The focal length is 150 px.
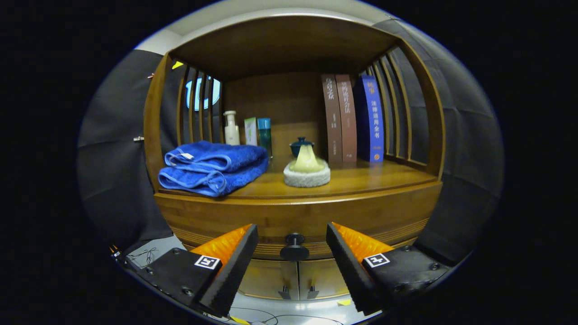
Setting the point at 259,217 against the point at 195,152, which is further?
the point at 195,152

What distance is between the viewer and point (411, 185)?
0.573ft

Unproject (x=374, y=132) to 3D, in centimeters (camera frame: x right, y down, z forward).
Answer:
(20.1, -10.3, 31.7)

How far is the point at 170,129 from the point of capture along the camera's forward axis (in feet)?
2.488

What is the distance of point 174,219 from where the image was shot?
194 mm

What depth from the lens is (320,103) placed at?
18.41 inches

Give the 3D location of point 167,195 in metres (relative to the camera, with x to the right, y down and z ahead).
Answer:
(-0.224, 0.056, 0.189)

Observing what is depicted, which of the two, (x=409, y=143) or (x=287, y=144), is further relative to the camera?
(x=287, y=144)

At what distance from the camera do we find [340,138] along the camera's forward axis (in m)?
0.343

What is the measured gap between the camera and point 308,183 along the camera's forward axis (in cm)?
20.5

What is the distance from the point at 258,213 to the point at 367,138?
12.73 inches

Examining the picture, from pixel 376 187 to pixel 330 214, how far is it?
0.078 meters

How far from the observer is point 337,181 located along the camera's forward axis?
225 millimetres

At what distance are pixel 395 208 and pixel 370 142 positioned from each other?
21.6 centimetres

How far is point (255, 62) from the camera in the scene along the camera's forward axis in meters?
0.332

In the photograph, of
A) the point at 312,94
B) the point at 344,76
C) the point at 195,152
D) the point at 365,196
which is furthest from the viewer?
the point at 312,94

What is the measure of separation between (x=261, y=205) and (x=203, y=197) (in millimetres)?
95

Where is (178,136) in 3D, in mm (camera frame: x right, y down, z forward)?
(-270, -88, 263)

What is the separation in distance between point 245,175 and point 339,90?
31.9cm

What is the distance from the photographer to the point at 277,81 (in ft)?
1.476

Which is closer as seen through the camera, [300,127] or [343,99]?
[343,99]

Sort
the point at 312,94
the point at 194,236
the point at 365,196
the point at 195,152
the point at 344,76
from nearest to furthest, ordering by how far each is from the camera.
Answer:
the point at 365,196, the point at 194,236, the point at 195,152, the point at 344,76, the point at 312,94

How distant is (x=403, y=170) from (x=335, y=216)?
0.640 feet
